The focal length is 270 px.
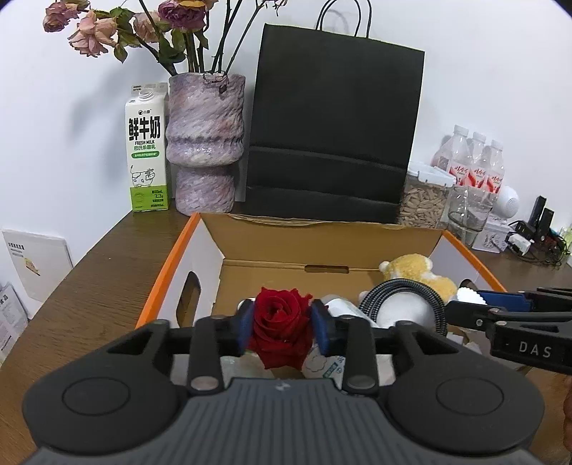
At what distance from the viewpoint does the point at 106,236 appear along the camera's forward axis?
368mm

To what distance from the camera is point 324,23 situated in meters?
0.374

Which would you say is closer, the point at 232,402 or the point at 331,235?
the point at 232,402

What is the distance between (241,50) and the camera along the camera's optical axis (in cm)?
40.2

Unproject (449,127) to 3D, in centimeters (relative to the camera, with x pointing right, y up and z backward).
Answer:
(35.8, 24.3, -46.1)

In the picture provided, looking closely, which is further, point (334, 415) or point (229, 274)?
point (229, 274)

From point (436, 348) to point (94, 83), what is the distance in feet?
2.309

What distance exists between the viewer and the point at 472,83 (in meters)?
0.402

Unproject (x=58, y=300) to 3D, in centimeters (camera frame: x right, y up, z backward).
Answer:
(-27.4, -7.3, -23.2)

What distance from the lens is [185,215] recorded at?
456 mm

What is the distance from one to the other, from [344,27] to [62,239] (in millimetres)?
912

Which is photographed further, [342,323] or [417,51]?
[417,51]

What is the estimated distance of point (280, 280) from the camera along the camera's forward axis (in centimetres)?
31.7

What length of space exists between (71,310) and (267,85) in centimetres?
39.6

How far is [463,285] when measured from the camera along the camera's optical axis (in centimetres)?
27.2

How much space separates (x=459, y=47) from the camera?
0.363 meters

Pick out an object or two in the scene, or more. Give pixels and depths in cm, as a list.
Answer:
- box (322, 242): 32.7 cm

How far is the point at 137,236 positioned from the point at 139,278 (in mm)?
114
